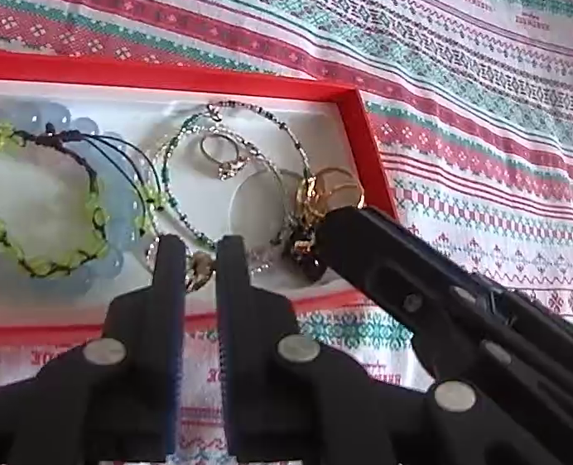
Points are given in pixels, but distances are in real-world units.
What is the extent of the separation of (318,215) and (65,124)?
0.330 feet

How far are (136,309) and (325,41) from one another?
237 mm

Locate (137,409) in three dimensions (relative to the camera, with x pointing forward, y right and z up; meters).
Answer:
(0.074, -0.022, -0.029)

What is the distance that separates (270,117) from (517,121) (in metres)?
0.285

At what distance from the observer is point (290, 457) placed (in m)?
0.077

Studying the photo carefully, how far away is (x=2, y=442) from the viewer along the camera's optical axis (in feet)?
0.215

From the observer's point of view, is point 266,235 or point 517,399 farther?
point 266,235

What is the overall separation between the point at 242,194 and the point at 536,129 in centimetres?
32.4

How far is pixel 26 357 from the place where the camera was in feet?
0.551

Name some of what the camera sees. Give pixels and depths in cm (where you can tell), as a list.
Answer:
- green bead bracelet (28, 196)
- small gold earring (195, 270)
- ring (223, 158)
- red box (136, 77): 17.3 cm

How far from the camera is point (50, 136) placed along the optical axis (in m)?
0.149

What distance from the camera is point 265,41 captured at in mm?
262

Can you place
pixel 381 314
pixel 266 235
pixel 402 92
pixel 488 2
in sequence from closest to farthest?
pixel 266 235 → pixel 381 314 → pixel 402 92 → pixel 488 2

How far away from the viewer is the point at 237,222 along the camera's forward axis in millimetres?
196

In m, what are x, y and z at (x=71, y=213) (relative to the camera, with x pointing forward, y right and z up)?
(0.154, -0.069, 0.004)

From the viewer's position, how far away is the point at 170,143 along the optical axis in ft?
0.603

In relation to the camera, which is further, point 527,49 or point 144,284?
point 527,49

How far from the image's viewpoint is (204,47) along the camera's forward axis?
246 millimetres
